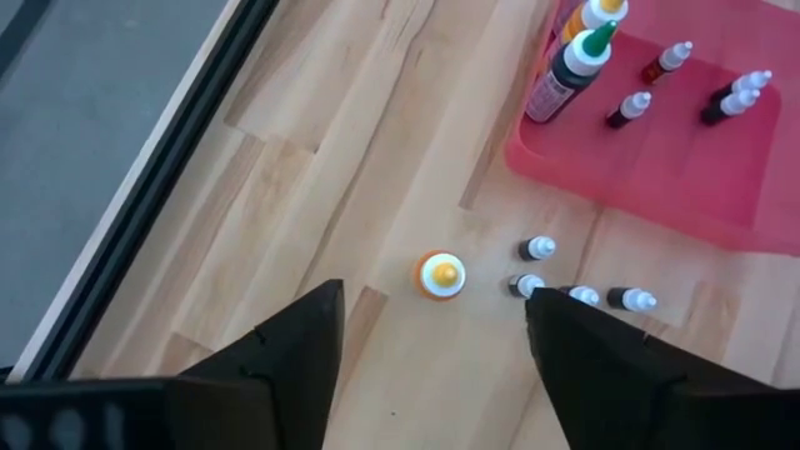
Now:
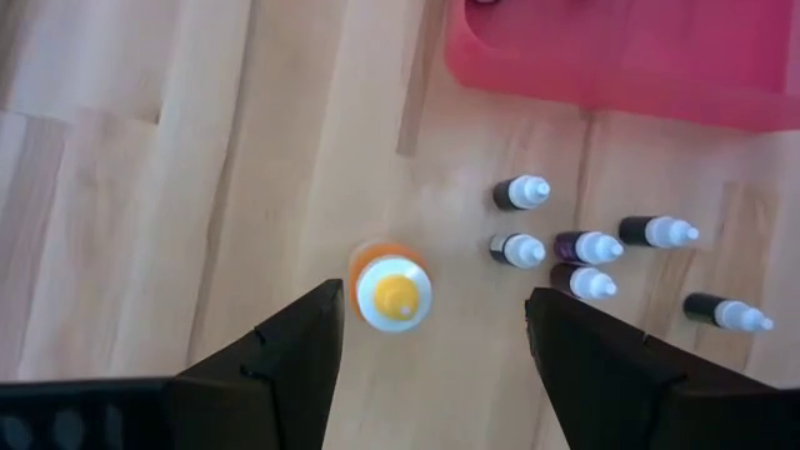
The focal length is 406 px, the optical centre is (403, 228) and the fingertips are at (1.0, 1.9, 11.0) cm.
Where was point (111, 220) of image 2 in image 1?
[272, 206]
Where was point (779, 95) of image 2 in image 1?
[747, 227]
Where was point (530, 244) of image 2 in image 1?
[534, 280]
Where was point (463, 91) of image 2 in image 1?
[512, 174]
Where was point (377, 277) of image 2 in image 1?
[436, 263]
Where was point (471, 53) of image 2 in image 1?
[520, 152]
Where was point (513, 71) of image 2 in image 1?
[548, 169]
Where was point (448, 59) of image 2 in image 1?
[505, 151]
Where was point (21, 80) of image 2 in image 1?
[249, 113]
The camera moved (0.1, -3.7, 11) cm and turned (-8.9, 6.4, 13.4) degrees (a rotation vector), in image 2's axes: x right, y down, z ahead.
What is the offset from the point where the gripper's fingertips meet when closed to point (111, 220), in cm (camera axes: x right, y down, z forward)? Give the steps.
In image 1: (272, 206)
Lens distortion: small
Without the rotation = (272, 206) rotated by (8.9, -6.4, -13.4) degrees = (208, 179)
Parallax in x = 208 - 111 = 97 px
Pixels from centre = 208 - 403 = -195 px
Depth = (focal length × move right - pixels from centre × move ahead) / parallax = (406 × 0.1 - (-195) × 11) / 97 = (40.6 - (-2145)) / 97 = 2185.6 / 97 = 22.5 cm
Right of the camera ≈ -16.4 cm
Down from the camera ≈ -0.4 cm
Offset = (right, down, depth) - fingertips = (-16.4, -0.4, 22.5) - (1.0, 1.9, 11.0) = (-17.4, -2.3, 11.5) cm
Between the fingers? no
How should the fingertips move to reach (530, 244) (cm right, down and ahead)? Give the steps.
In image 1: (534, 280)
Lens distortion: small
Without the rotation = (534, 280) rotated by (8.9, -6.4, -13.4) degrees = (486, 191)
Parallax in y = 191 - 244 = -53 px
Pixels from centre = 191 - 228 = -37 px
Depth = (focal length × move down - pixels from centre × move ahead) / parallax = (406 × (-3.7) - (-37) × 11) / (-53) = (-1502.2 - (-407)) / (-53) = -1095.2 / (-53) = 20.7 cm
Right of the camera = (x - centre x) × depth / focal length = (530 - 403) × 20.7 / 406 = 6.5 cm
Down from the camera = (y - centre y) × depth / focal length = (244 - 228) × 20.7 / 406 = 0.8 cm
Offset = (right, down, depth) - fingertips = (6.5, 0.8, 20.7) - (1.0, 1.9, 11.0) = (5.5, -1.1, 9.7) cm
Between the fingers? no
